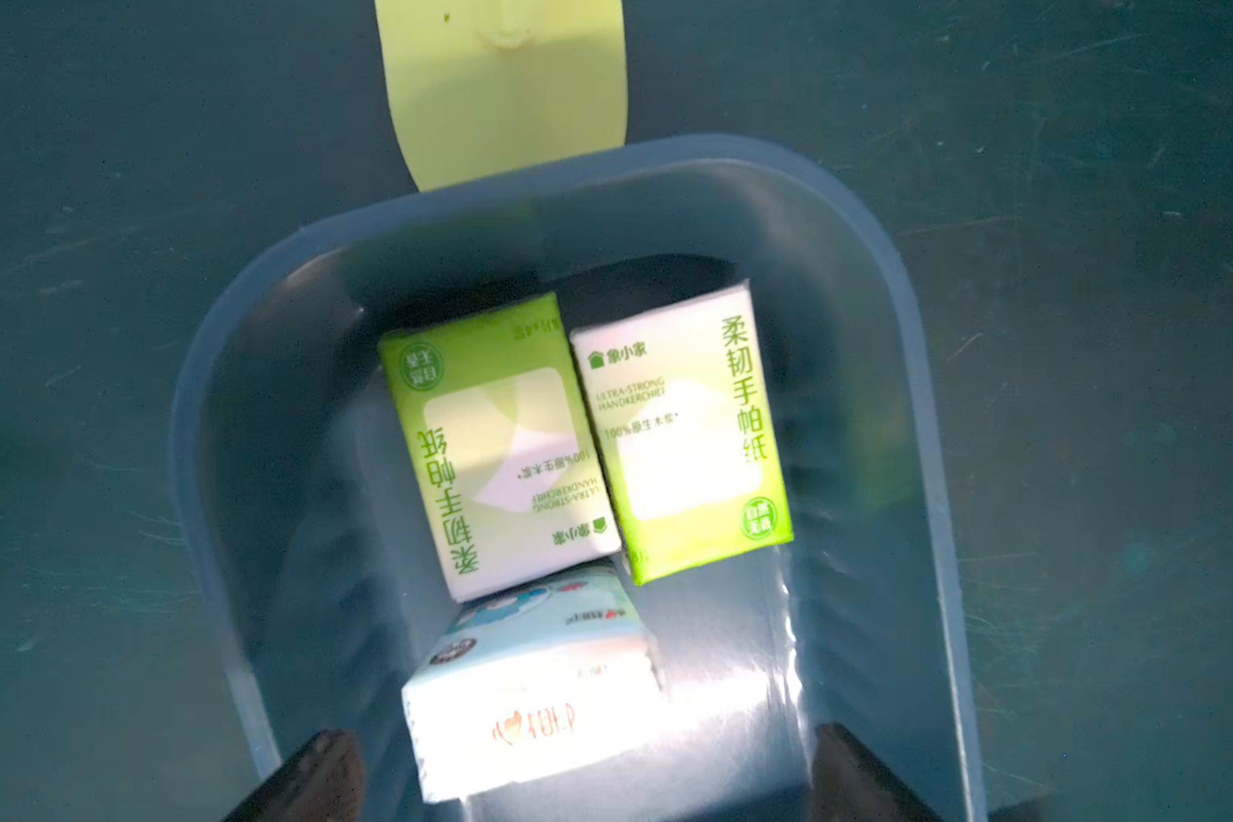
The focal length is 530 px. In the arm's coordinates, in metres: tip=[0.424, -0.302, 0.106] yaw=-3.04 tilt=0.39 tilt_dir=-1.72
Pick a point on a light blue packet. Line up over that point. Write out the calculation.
Light blue packet: at (535, 706)
Spot straight below the gripper: (579, 670)
Error right in the image ≈ -0.010 m
Error up in the image ≈ -0.006 m
Image right, in the arm's axes = (cos(yaw), sin(yaw)) = (cos(-3.04), sin(-3.04)) = (-0.995, -0.101)
Image up, in the arm's axes = (-sin(yaw), cos(yaw)) = (0.101, -0.995)
Move = error right × image right + error up × image up = -0.010 × (-0.995, -0.101) + (-0.006) × (0.101, -0.995) = (0.009, 0.007) m
Goal = tip + move = (0.424, -0.302) + (0.009, 0.007) = (0.433, -0.295) m
Distance to move = √(0.009² + 0.007²) = 0.011 m
Lined up to begin with (within 0.02 m)? 0.011 < 0.02, so yes
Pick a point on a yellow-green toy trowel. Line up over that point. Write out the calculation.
Yellow-green toy trowel: at (503, 49)
Spot straight below the gripper: (579, 670)
Error right in the image ≈ -0.016 m
Error up in the image ≈ 0.147 m
Image right, in the arm's axes = (cos(yaw), sin(yaw)) = (cos(-3.04), sin(-3.04)) = (-0.995, -0.101)
Image up, in the arm's axes = (-sin(yaw), cos(yaw)) = (0.101, -0.995)
Move = error right × image right + error up × image up = -0.016 × (-0.995, -0.101) + 0.147 × (0.101, -0.995) = (0.031, -0.145) m
Goal = tip + move = (0.424, -0.302) + (0.031, -0.145) = (0.455, -0.447) m
Distance to move = √(0.031² + (-0.145)²) = 0.148 m
Lined up to begin with (within 0.02 m)? 0.148 ≥ 0.02, so no
